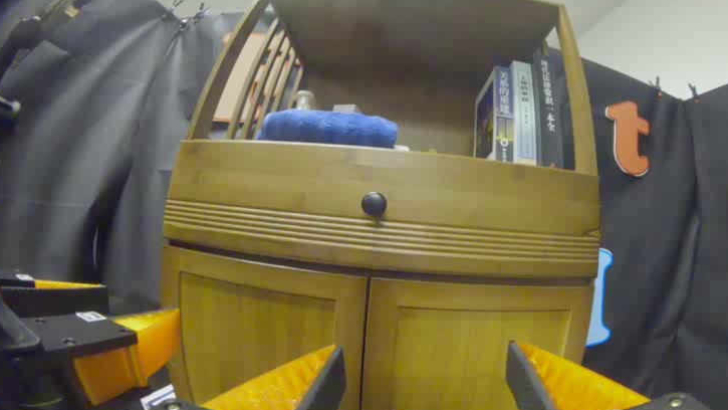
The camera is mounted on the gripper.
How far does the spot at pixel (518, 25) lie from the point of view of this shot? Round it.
About 50 cm.

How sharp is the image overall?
The image is somewhat soft and slightly hazy, though the main shapes are easy to make out.

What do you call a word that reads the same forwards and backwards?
A palindrome

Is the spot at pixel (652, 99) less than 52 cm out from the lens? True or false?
false

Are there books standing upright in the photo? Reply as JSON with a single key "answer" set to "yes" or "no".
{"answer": "yes"}

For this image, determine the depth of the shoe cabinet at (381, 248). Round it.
32 cm from the camera.

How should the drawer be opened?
Grip the round black knob and pull it straight out slowly.

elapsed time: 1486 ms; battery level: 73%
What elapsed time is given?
The elapsed time given is 1486 ms.

